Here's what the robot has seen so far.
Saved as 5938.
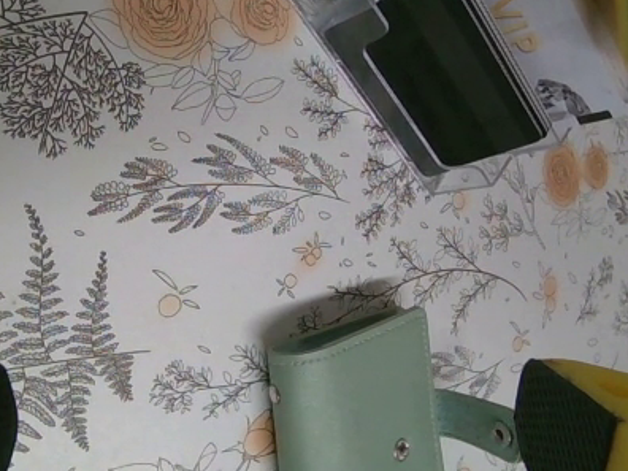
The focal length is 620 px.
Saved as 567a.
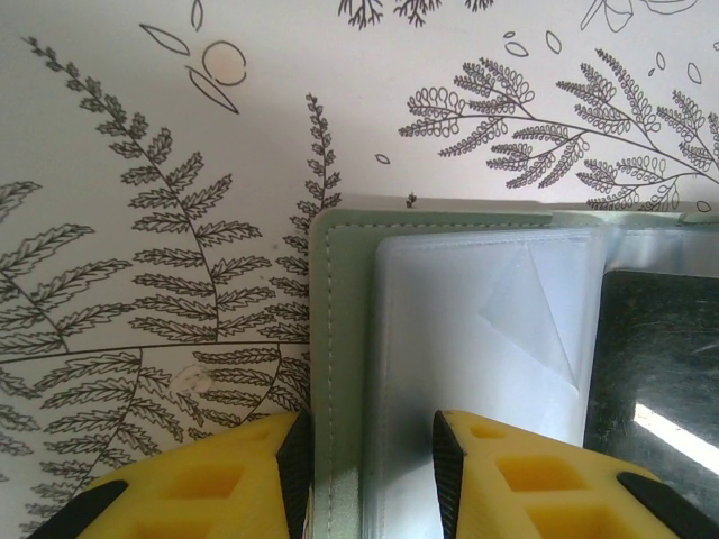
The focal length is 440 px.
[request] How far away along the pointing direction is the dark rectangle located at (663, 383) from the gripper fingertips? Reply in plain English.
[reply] About 2.6 cm along the axis.
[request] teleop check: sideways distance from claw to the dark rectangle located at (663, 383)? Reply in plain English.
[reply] 8.2 cm right to line up with the dark rectangle located at (663, 383).
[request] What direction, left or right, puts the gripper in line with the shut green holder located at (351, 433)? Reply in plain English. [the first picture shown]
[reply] Right, as far as I can tell.
